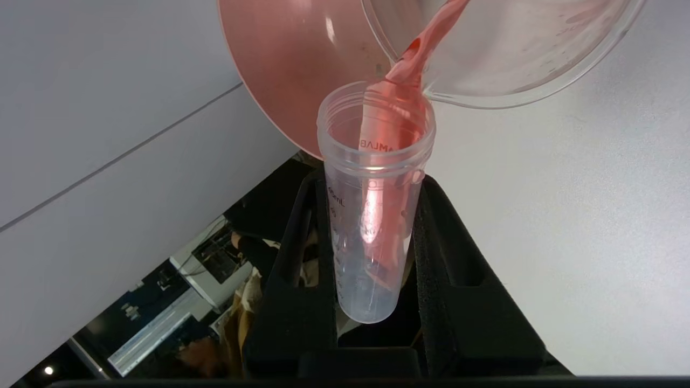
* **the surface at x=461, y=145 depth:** 27.8 cm.
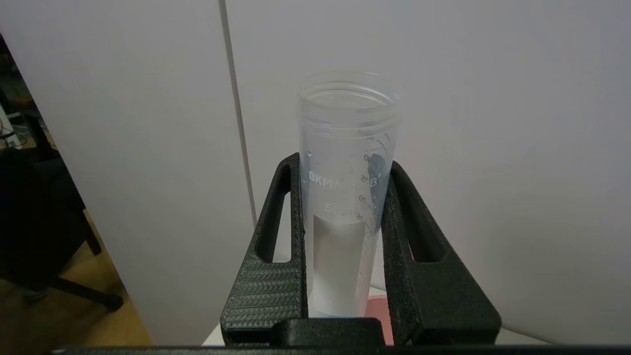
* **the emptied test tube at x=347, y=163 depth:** 9.8 cm.
